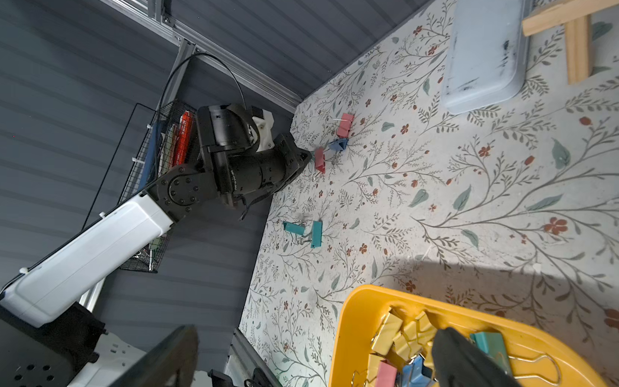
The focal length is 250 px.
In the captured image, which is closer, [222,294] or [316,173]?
[316,173]

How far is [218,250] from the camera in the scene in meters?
0.76

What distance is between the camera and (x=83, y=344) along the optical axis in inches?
13.37

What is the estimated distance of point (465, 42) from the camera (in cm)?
33.2

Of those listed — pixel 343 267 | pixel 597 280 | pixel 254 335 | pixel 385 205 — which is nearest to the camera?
pixel 597 280

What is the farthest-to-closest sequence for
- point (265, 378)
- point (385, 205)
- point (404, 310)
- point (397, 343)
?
point (265, 378), point (385, 205), point (404, 310), point (397, 343)

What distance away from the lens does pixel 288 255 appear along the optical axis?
2.080ft

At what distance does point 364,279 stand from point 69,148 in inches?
29.19

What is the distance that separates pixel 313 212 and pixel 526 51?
1.444ft

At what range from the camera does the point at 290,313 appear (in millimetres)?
544

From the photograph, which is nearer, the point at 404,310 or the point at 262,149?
the point at 404,310

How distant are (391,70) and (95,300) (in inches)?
32.53

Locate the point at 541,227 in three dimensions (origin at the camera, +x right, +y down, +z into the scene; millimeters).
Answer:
(223, 30, 232)

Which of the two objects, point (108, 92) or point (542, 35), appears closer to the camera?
point (542, 35)

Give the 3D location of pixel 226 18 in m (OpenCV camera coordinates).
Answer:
(-0.216, -0.424, 0.667)

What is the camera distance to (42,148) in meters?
0.60

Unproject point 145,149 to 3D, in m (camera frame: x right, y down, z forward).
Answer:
(-0.409, -0.102, 0.644)

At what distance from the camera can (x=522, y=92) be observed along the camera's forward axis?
11.10 inches

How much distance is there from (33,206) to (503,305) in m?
0.89

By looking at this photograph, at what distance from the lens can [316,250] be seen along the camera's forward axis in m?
0.53

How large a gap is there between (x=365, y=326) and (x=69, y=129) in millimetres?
784

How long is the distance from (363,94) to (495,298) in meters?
0.45

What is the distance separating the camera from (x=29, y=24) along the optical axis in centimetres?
61.1
